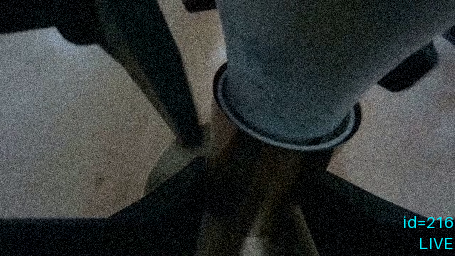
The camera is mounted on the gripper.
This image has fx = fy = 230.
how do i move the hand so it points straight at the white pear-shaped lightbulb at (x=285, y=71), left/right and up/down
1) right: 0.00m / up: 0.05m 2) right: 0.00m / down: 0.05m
1)
